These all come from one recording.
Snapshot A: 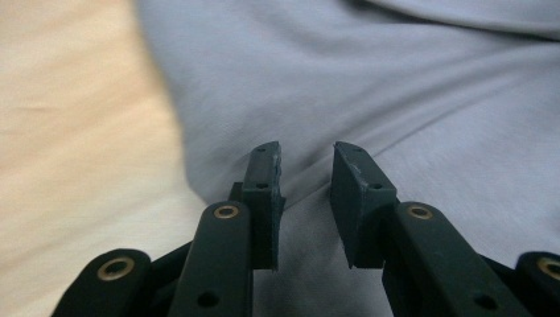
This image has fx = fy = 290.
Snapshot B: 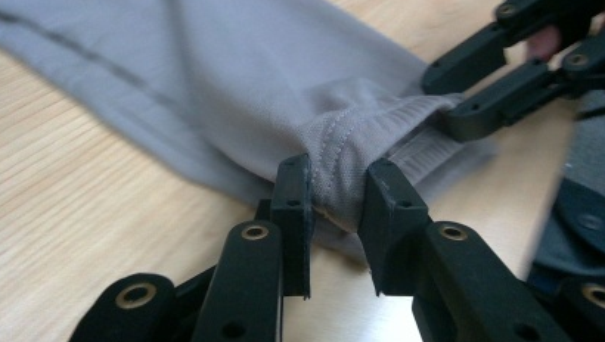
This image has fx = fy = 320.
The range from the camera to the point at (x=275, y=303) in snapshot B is 5.3 cm.
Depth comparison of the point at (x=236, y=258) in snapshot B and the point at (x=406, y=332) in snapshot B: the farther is the point at (x=406, y=332) in snapshot B.
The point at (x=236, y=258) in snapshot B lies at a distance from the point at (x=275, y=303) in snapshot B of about 1.4 cm.
